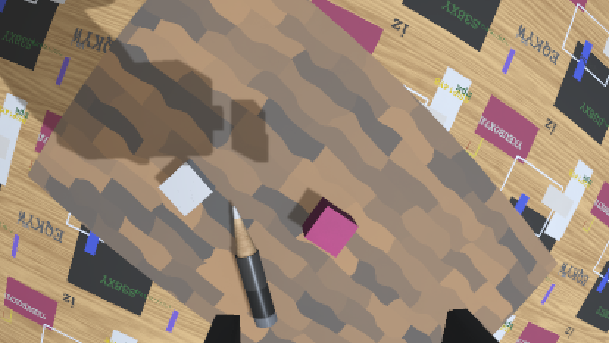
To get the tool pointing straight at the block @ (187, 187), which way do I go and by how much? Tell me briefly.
8.5 cm to the left and 2.0 cm up.
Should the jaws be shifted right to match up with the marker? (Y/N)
N.
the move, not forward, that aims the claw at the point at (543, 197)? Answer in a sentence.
Shift it 20.2 cm to the right and 0.8 cm up.
